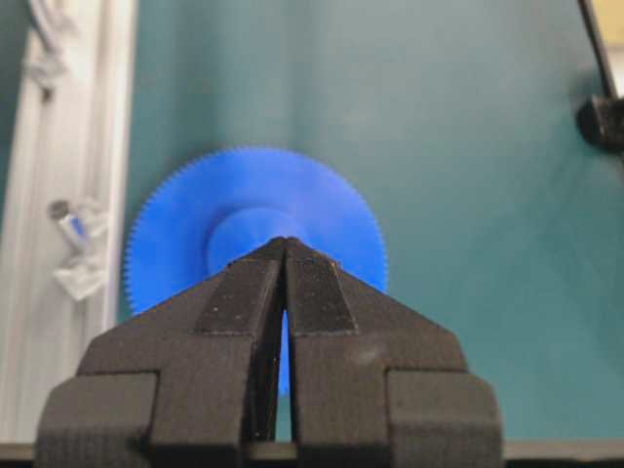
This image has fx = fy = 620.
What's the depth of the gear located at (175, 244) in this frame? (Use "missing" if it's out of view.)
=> 35.5 cm
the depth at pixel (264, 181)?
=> 37.8 cm
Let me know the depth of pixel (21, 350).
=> 31.7 cm
